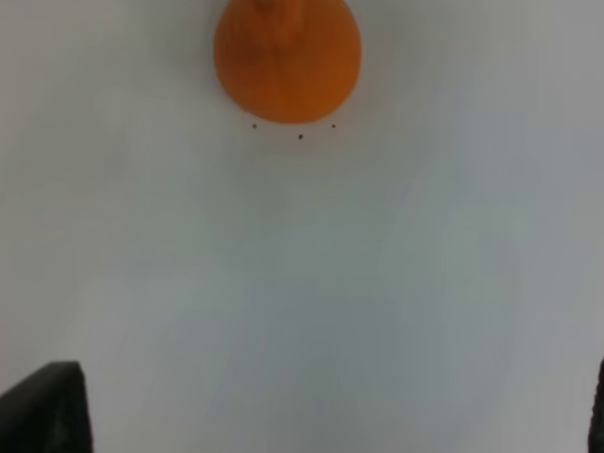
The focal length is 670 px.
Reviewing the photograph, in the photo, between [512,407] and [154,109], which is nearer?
[512,407]

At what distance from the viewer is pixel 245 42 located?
36.1 cm

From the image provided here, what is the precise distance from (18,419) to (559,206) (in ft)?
1.111

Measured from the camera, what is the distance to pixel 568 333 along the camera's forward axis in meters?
0.352

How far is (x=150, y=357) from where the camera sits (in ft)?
1.185

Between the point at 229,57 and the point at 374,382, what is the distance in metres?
0.194

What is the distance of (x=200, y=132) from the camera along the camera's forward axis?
1.354 ft

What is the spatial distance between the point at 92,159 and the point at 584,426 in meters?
0.311

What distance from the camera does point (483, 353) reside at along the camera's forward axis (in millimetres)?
351

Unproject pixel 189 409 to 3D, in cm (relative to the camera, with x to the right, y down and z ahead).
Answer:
(-5.8, 9.5, 35.0)

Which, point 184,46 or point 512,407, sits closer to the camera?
point 512,407

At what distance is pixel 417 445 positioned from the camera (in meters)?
0.336

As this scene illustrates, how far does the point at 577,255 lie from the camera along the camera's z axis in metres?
0.368

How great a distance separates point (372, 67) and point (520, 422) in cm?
22.7

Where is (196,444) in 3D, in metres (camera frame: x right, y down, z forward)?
(-0.054, 0.111, 0.343)

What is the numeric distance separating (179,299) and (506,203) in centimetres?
19.2

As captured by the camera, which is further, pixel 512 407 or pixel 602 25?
pixel 602 25

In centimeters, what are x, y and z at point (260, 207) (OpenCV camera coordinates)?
(-2.4, -1.1, 39.0)

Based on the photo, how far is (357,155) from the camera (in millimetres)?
400

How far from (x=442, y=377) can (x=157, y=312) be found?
15.7 cm

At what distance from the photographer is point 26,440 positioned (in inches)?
4.06
